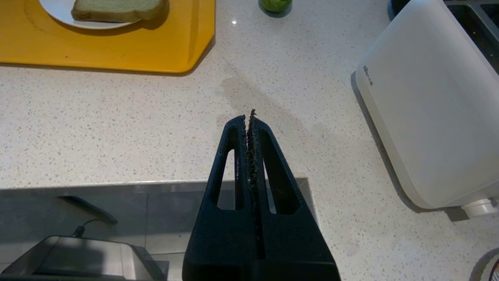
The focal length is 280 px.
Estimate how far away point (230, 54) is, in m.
0.454
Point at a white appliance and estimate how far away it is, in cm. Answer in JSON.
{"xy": [427, 78], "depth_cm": 30.7}
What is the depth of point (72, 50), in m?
0.423
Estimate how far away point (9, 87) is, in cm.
38.6
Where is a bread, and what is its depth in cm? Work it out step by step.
Position in the image: (112, 1)
Opposite edges: (75, 1), (166, 1)
Apparent size = 166 - 75 = 91 px
Real size: about 13.8 cm
Depth = focal length * real size / apparent size = 280 * 13.8 / 91 = 42.5 cm
